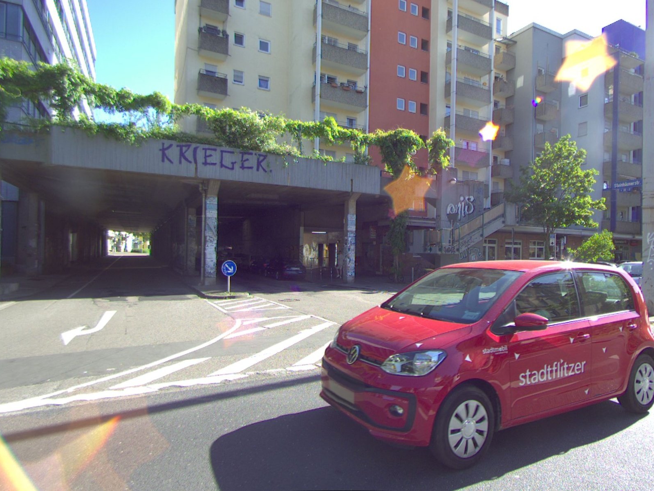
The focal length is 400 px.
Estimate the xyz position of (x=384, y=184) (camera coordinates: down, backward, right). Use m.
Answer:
(-3.48, -23.75, 3.42)

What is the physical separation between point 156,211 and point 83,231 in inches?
543

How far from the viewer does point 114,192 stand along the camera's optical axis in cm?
2627

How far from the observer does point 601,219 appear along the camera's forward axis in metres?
38.0

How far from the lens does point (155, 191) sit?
82.0ft

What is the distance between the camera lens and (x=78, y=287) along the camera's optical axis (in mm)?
18124

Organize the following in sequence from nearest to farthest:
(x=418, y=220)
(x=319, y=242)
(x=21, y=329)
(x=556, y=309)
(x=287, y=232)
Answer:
(x=556, y=309)
(x=21, y=329)
(x=418, y=220)
(x=287, y=232)
(x=319, y=242)

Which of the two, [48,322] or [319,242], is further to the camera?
[319,242]

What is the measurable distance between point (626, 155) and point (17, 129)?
49327mm

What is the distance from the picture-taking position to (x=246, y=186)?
22.1 metres

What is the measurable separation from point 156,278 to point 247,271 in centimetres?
929

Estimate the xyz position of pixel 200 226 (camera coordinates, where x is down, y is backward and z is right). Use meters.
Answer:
(-0.89, -19.67, -6.09)

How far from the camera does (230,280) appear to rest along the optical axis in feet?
74.0

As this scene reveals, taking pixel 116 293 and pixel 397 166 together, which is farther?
pixel 397 166

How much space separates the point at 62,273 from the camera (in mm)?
24822

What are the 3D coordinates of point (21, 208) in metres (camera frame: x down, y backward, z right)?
(-2.15, -25.62, -18.74)

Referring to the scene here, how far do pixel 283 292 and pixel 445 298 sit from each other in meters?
12.4

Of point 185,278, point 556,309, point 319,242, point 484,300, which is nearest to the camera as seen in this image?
point 556,309

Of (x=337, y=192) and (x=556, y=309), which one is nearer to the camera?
(x=556, y=309)

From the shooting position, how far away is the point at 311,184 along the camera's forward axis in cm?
2073

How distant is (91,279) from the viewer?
74.6ft

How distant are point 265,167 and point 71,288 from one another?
9.96 meters

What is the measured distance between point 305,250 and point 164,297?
27.4 meters
